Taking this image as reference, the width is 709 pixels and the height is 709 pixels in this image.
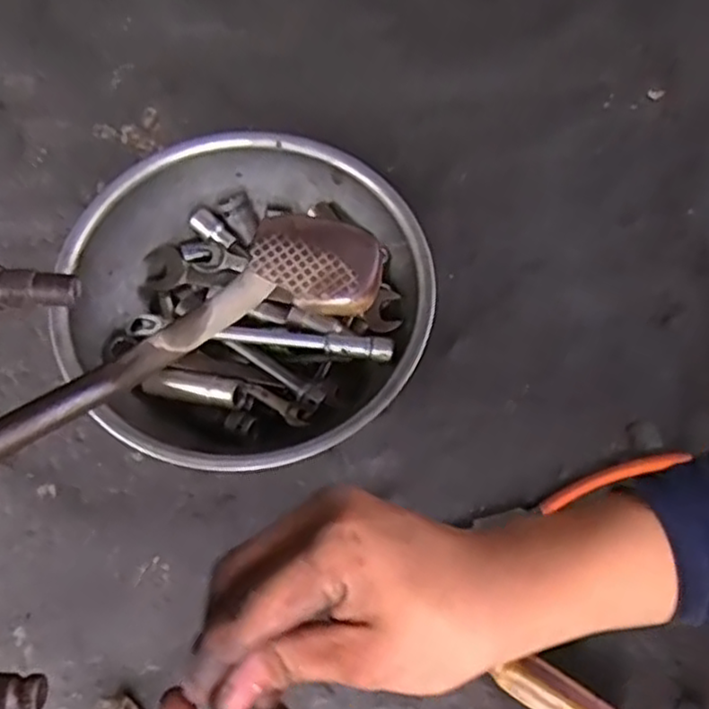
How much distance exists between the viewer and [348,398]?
20.69 inches

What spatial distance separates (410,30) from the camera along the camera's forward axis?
2.524 feet

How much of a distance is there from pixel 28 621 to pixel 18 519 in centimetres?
7.3

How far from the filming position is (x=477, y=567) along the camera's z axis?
0.268m

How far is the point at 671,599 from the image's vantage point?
0.297m

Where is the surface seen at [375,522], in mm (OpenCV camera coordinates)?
(8, 62, 266)

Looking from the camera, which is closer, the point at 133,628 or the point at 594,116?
the point at 133,628

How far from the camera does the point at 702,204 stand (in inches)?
24.02

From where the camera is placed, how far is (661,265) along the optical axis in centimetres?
61.0

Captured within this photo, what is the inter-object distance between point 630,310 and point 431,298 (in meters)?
0.200

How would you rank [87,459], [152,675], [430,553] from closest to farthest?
[430,553], [152,675], [87,459]

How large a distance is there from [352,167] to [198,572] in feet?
1.055

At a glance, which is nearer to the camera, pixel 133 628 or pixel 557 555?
pixel 557 555

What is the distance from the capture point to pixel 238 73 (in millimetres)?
691

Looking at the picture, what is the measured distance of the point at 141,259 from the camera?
579 mm

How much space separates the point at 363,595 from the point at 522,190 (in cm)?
48.4

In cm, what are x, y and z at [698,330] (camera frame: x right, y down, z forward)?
(28.2, -1.9, 58.7)

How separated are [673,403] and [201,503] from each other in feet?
1.233

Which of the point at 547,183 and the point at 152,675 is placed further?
the point at 547,183

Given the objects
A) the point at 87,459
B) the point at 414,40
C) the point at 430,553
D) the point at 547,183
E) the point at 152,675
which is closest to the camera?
the point at 430,553

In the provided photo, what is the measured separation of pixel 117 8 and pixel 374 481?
53.9 centimetres

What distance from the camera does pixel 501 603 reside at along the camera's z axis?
0.267m

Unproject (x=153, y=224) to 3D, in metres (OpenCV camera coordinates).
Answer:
(-0.162, -0.104, 0.578)
